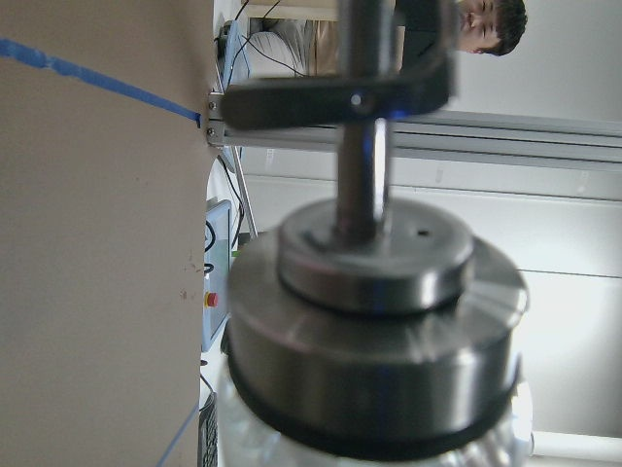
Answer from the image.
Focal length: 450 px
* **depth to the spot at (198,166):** 0.570 meters
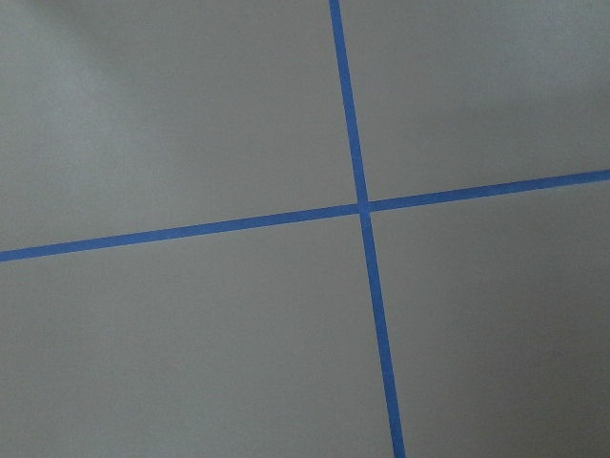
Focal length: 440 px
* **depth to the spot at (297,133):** 0.434 meters
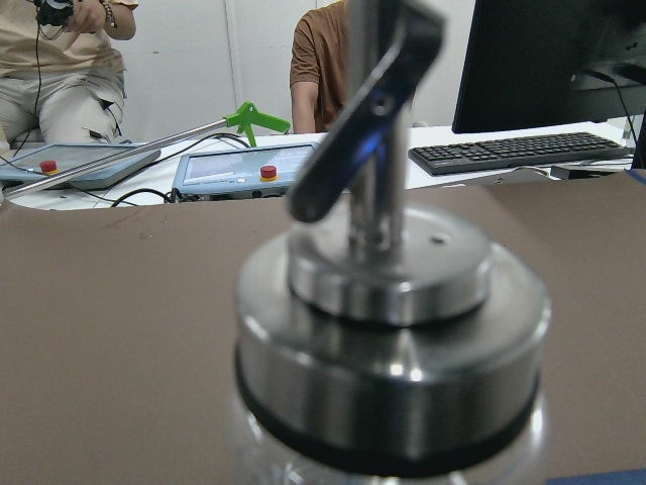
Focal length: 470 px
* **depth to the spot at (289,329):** 0.144 meters
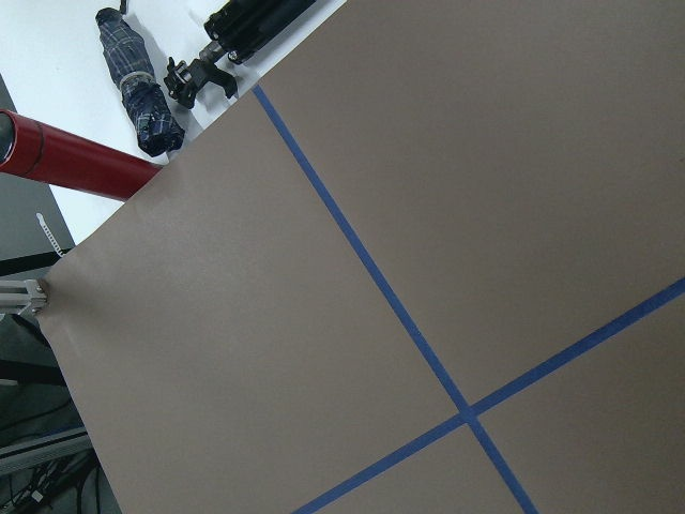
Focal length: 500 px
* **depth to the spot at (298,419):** 0.500 meters
